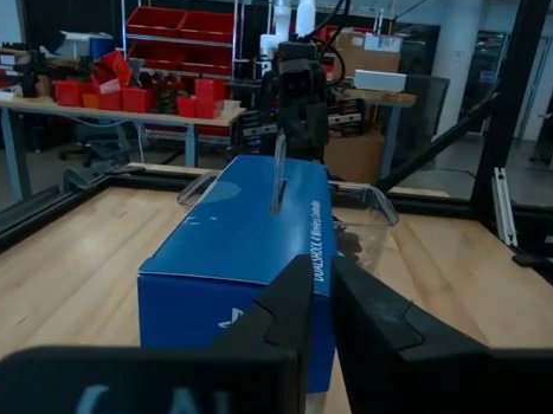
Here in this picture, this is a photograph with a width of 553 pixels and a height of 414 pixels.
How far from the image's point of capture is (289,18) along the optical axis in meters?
2.189

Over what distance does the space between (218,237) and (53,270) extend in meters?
0.399

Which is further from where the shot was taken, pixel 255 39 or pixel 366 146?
pixel 255 39

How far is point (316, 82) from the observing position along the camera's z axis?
0.551 m

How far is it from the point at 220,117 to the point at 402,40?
1.303 metres

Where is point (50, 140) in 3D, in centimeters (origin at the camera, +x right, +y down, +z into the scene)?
(-254.8, -75.5, 440.3)

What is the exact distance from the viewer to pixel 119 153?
3.408m

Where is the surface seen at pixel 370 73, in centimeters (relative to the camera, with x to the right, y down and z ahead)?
(54.4, -77.3, 220.5)

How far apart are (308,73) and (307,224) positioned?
0.410m

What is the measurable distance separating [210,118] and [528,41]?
1.784 metres

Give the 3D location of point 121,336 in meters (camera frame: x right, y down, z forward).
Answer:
(-0.146, 0.122, 0.364)

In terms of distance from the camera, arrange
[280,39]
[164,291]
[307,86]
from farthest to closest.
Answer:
[280,39] > [307,86] > [164,291]

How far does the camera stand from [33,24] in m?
4.579

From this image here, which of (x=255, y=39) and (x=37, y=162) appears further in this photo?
(x=255, y=39)

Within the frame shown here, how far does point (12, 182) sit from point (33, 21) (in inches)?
110.22

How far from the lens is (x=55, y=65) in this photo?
2528mm

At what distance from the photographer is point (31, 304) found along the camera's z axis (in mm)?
399

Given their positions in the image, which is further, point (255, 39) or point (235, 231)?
point (255, 39)

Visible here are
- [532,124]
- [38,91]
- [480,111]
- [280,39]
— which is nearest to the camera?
[480,111]

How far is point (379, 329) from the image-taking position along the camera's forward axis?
66 mm

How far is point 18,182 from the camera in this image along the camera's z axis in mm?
2834

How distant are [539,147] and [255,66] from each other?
4.178 meters

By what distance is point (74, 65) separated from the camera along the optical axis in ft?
8.558
